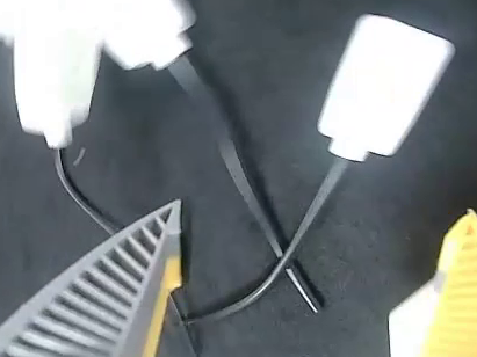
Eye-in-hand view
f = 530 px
Looking at this photo, what's the depth of the socket? Answer in centimetres.
Roughly 21.6 cm
will need to grip the socket, how wide is it
Answer in centimetres.
Roughly 3.8 cm
What's the physical length of the socket? Answer in centimetres.
Roughly 5.9 cm
How far away does the blurred plug sit from the point where this was shot? Answer in centimetres.
Roughly 23.0 cm
I want to know how far the blurred plug seen at (69, 36) is from the socket seen at (384, 86). Answer in centimetres.
Roughly 13.5 cm
